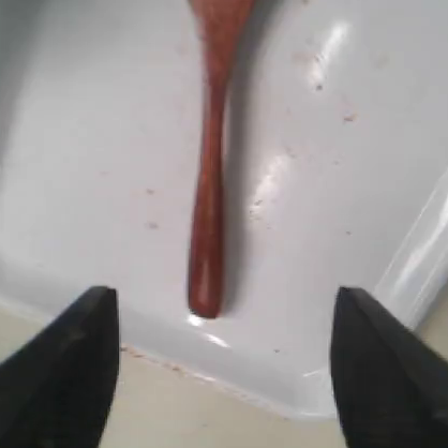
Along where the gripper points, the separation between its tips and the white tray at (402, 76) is 91 mm.
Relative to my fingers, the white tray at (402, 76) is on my right.
